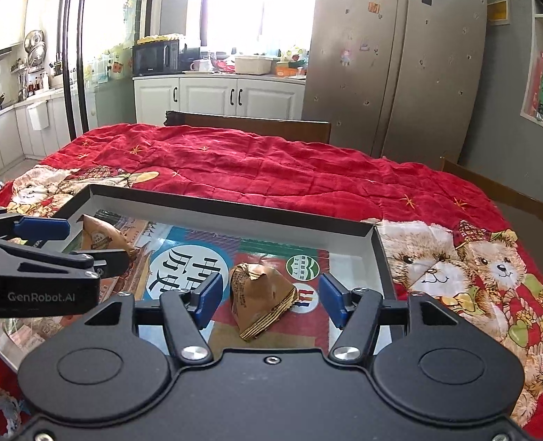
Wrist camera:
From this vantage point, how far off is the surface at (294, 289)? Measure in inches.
7.8

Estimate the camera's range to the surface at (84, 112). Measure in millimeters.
1371

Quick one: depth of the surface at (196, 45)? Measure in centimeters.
166.1

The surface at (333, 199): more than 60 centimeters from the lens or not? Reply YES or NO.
NO.

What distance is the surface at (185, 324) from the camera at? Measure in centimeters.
6.9

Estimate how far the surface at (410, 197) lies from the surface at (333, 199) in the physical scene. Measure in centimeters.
13.9

